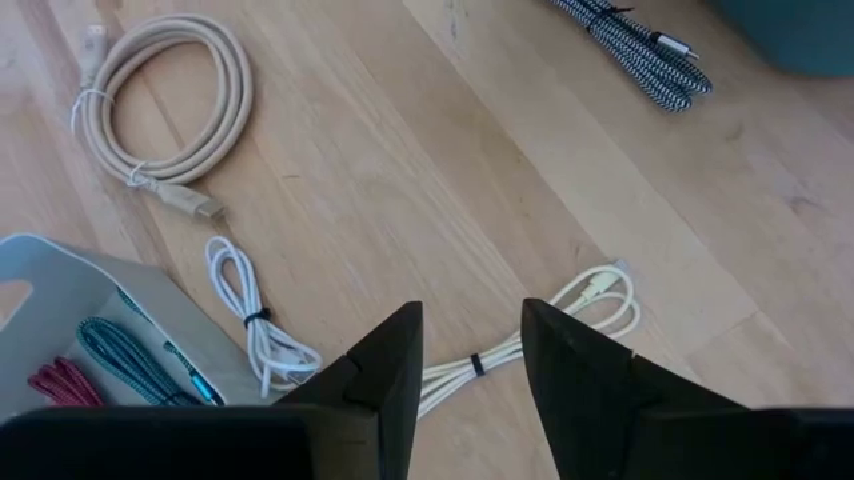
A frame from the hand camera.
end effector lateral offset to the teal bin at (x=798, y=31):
Right: 17.9 centimeters
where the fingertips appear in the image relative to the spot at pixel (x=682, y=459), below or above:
Above
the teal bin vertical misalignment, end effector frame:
Up: 8.1 centimeters
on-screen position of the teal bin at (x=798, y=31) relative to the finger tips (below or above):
Above
